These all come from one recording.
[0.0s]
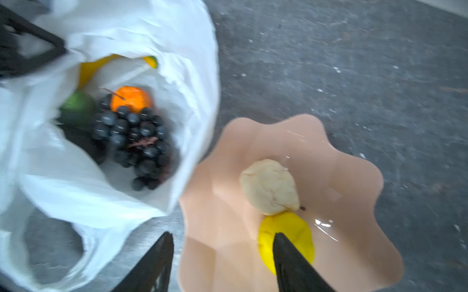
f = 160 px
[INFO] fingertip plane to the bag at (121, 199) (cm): 5.0
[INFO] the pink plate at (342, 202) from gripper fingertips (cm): 21.1
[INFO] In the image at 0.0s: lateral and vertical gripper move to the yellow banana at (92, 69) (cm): left 23.2 / up 7.0
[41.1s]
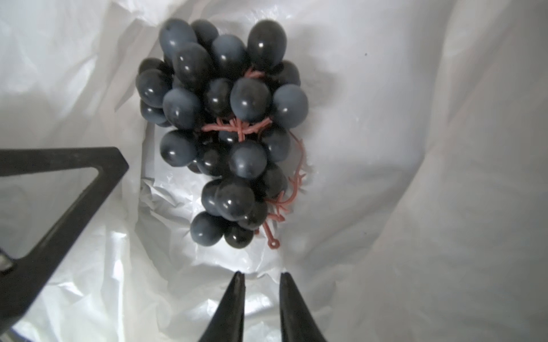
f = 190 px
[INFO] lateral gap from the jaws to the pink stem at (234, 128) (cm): left 1.3
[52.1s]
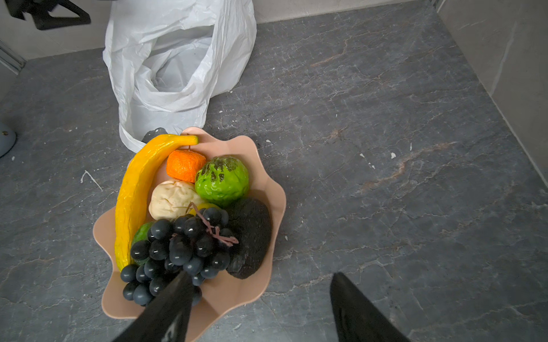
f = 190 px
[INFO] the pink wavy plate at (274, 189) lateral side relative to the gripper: right
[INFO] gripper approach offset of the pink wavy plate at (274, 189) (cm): 15.3
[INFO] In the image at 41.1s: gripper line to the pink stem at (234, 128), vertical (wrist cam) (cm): up 6.2
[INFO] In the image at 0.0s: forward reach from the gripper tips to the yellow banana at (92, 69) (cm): 26.0
